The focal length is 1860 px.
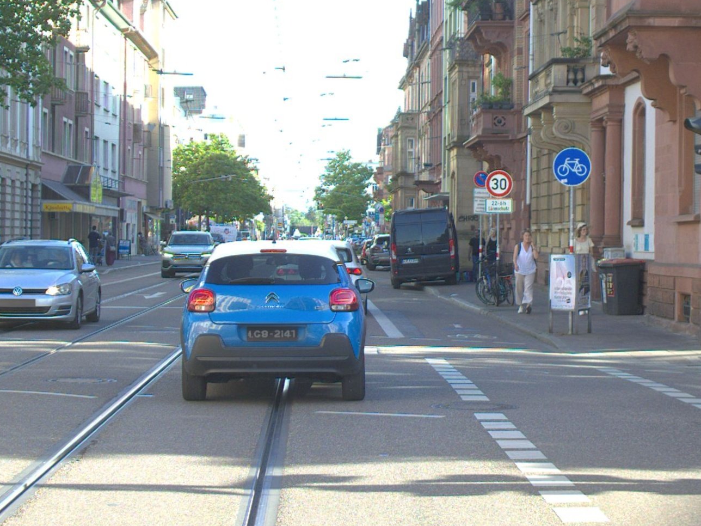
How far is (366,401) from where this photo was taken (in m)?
16.7

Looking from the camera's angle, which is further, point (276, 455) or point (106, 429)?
point (106, 429)

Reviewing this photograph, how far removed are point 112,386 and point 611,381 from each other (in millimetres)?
5458

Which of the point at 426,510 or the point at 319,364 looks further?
the point at 319,364

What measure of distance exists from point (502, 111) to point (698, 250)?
94.8 ft

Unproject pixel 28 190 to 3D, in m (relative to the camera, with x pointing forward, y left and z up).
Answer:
(70.49, 12.20, 2.71)

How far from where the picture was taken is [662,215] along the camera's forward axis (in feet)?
119

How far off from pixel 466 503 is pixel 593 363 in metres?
13.2

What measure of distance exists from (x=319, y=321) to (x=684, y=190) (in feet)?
52.7

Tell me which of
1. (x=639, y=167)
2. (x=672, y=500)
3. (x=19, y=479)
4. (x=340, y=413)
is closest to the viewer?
(x=672, y=500)

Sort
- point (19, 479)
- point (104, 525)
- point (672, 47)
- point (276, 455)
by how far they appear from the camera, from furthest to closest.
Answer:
1. point (672, 47)
2. point (276, 455)
3. point (19, 479)
4. point (104, 525)

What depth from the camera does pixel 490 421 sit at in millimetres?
15355

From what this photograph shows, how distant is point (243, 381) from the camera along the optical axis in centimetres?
1704

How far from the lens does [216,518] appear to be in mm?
10220

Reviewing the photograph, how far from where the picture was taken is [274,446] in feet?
45.0

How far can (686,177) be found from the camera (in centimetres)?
3118

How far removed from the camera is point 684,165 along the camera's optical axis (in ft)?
102

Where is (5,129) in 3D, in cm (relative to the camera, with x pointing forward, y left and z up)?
(6446, 1197, 458)

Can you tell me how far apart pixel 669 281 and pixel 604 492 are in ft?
70.7

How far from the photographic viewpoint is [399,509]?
411 inches

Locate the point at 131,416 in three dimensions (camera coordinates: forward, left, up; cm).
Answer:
(1575, 185, -129)

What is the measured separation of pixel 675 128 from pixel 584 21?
16.8 meters

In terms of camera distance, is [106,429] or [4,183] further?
[4,183]
